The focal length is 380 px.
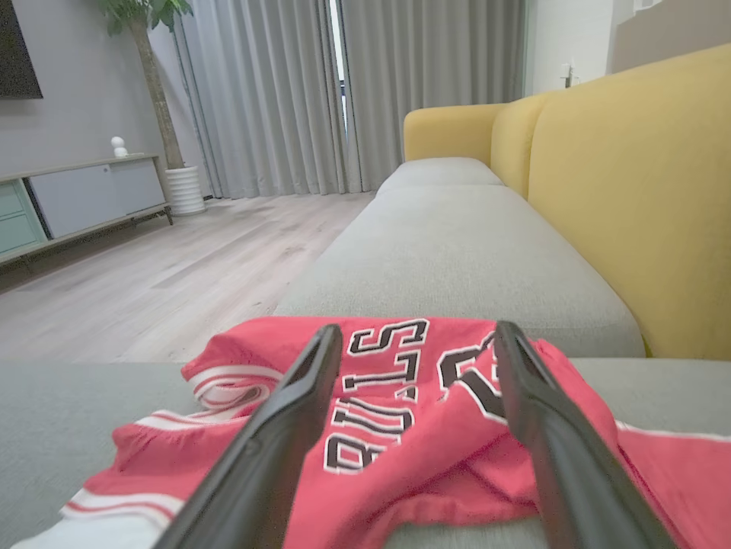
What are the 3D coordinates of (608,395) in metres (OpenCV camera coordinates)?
(0.207, 0.103, 0.291)

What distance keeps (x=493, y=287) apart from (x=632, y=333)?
20.1 centimetres

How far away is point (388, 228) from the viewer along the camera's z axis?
88.4 cm

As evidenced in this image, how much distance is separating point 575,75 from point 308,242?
1.60 metres

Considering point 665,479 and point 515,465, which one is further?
point 515,465

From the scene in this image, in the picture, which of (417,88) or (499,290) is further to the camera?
(417,88)

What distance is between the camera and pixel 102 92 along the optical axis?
281.9cm

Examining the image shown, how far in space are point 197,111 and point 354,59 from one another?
1.48 m

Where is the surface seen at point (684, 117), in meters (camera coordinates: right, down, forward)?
(0.411, -0.206, 0.446)

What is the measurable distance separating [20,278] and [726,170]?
2746mm

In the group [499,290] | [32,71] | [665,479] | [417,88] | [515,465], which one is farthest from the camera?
[417,88]

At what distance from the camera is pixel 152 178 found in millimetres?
2754

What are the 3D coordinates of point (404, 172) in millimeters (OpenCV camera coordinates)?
(213, -539, 2039)

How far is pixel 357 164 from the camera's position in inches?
139.33

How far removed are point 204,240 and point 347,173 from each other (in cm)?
160.5

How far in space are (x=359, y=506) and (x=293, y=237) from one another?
7.142 ft

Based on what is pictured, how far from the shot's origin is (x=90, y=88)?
2.73 metres

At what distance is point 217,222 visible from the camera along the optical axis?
2887mm

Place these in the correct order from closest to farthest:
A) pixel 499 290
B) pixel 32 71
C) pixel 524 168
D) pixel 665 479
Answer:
pixel 665 479 < pixel 499 290 < pixel 524 168 < pixel 32 71

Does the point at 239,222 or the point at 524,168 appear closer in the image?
the point at 524,168

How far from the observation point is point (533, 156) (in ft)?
4.34

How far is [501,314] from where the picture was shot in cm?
49.4

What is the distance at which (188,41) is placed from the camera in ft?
11.35
